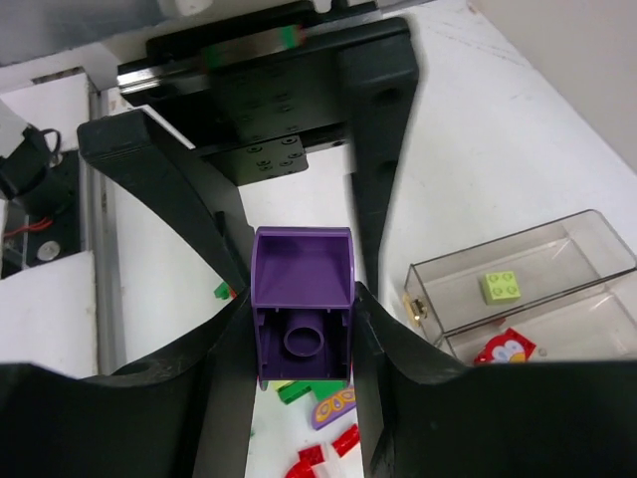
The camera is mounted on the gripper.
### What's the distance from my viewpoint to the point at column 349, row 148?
It's roughly 5.2 inches from the lens.

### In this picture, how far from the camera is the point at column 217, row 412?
Estimated at 3.2 inches.

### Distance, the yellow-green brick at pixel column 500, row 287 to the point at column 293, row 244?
~14.7 inches

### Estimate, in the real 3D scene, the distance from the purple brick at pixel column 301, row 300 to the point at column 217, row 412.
approx 1.9 inches

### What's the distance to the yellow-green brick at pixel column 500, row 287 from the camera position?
That's 17.4 inches.

